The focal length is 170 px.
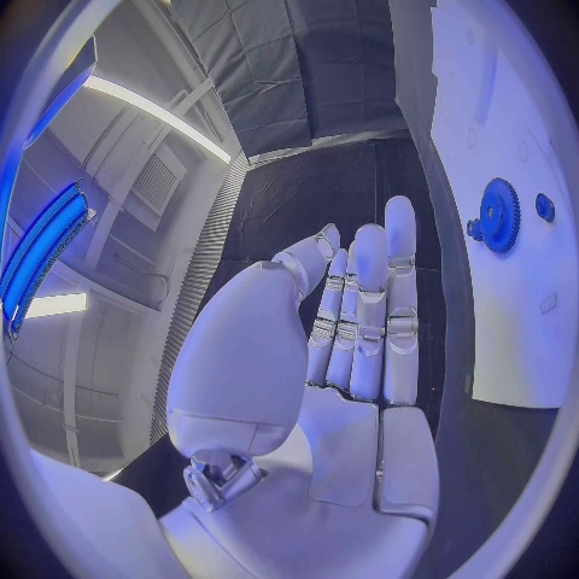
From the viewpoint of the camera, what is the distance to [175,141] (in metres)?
1.413

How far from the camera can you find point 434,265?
2.016 ft

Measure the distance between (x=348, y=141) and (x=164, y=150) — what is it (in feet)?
6.398

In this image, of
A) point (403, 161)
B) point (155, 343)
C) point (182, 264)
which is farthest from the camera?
point (182, 264)

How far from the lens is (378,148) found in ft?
2.774

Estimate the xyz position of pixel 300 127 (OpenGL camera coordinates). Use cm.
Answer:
(5.8, 89.1, -91.3)

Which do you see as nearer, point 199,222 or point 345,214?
point 345,214

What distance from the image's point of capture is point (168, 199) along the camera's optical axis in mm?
1492

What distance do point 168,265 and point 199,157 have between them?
1.267 m

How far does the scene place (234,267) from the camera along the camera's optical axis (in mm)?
1096

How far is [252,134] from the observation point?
3.285ft

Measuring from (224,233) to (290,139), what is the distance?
0.776 m

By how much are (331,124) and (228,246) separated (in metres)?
1.023

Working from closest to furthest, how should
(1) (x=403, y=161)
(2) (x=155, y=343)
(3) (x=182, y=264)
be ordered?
(1) (x=403, y=161), (2) (x=155, y=343), (3) (x=182, y=264)

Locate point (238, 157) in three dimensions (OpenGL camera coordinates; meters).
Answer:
(-0.605, 1.196, -1.562)

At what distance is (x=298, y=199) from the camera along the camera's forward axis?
3.247 ft

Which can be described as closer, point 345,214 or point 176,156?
point 345,214

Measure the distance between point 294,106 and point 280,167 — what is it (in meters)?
0.413

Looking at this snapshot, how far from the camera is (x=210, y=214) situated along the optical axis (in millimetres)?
1478

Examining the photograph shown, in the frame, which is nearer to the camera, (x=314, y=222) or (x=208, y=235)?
(x=314, y=222)

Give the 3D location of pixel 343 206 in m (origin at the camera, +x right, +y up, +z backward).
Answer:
(0.281, 0.373, -0.844)

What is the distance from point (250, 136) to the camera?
1.024 m

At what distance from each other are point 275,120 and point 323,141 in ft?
1.250
